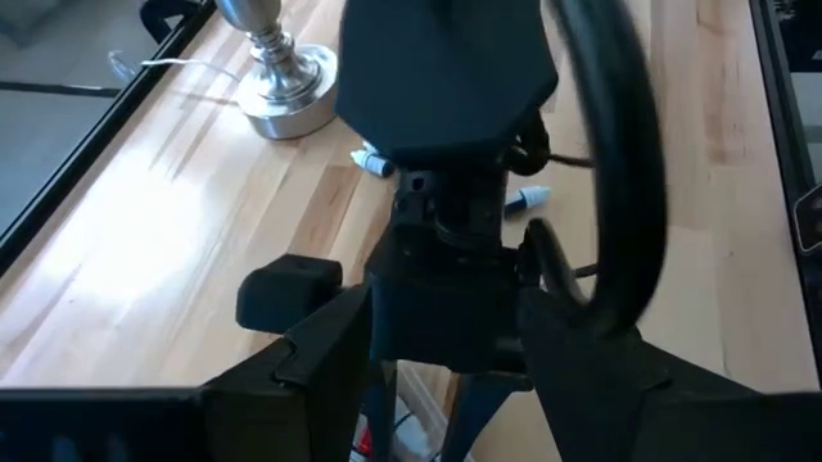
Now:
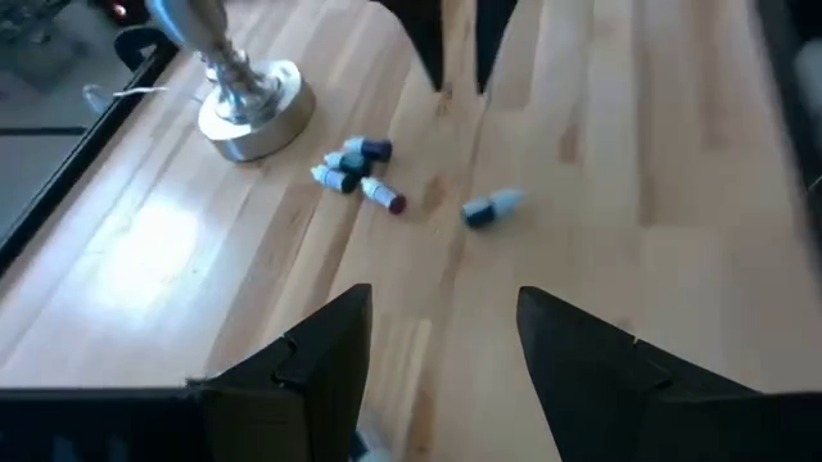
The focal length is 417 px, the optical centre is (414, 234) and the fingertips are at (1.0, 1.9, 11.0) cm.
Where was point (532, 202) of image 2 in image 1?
[556, 198]
